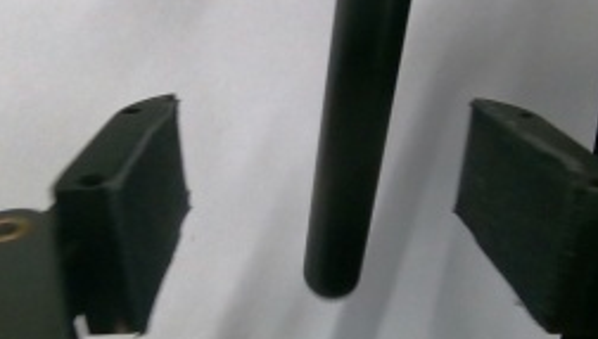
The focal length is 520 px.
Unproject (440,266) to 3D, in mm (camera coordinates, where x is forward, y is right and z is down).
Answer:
(168, 46, 32)

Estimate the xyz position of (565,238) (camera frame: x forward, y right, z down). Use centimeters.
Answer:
(8.5, 4.4, 1.1)

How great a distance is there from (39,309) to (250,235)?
10.4 cm

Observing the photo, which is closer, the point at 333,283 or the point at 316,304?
the point at 333,283

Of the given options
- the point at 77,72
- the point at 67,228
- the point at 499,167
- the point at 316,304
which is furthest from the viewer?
the point at 77,72

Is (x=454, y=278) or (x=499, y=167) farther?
(x=454, y=278)

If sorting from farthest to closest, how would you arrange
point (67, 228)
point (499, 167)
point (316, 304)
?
1. point (316, 304)
2. point (499, 167)
3. point (67, 228)

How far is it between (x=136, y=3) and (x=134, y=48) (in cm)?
2.3

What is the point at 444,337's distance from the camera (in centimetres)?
15.7

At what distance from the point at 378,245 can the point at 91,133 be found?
10.3 cm

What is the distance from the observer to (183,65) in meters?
0.192

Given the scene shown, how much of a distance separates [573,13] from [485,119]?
6.40 inches

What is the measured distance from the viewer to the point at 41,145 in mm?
169

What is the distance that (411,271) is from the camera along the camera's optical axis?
0.166 m

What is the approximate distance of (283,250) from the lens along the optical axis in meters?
0.163

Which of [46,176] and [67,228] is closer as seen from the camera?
[67,228]

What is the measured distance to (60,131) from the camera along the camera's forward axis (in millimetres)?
172

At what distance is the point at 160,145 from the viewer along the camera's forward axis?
0.098m

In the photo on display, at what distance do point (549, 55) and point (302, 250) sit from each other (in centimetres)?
14.1

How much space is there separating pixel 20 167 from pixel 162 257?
0.305 feet

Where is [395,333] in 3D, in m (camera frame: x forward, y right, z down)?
(0.155, 0.029, 0.050)

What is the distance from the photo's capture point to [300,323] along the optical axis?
153mm

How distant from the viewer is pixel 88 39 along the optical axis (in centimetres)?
19.2
